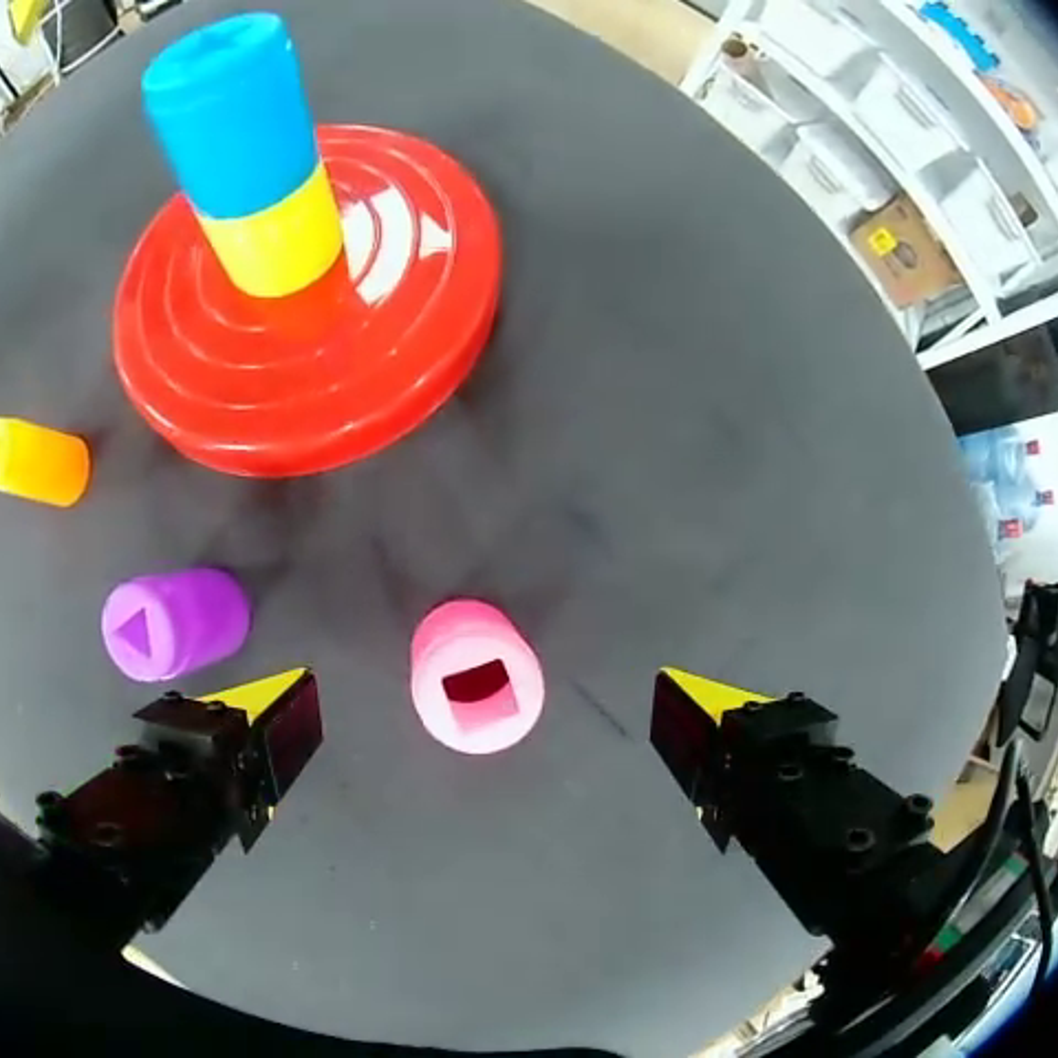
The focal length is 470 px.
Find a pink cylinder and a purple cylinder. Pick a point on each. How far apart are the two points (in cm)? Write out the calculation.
Pink cylinder: at (477, 677), depth: about 11.7 cm
Purple cylinder: at (168, 622), depth: about 10.4 cm
Gap across the image: about 8.8 cm
Depth gap = 11.7 - 10.4 = 1.3 cm
Total distance = sqrt(gap across the image^2 + depth gap^2) = sqrt(8.8^2 + 1.3^2) = 8.9 cm
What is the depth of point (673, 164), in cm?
20.0
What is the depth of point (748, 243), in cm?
20.1
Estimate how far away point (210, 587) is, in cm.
13.5
